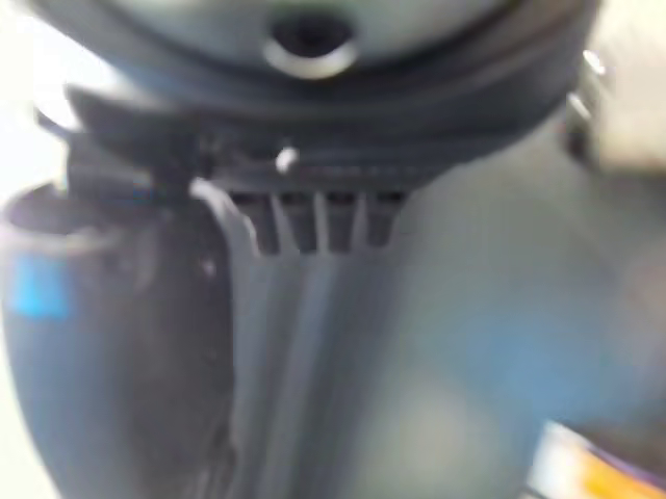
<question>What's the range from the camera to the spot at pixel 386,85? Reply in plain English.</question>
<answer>Close to 50 millimetres.</answer>
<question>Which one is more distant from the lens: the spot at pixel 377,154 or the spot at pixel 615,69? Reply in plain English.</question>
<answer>The spot at pixel 615,69 sits farther back.</answer>
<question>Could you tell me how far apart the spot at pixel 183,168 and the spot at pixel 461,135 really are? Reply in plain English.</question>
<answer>Straight line: 52 millimetres.</answer>
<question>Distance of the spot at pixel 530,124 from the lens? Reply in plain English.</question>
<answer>The spot at pixel 530,124 sits about 59 millimetres away.</answer>
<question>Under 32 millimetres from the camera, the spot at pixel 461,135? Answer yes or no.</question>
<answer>No.</answer>
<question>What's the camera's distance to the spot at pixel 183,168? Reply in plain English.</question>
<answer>Its depth is about 60 millimetres.</answer>
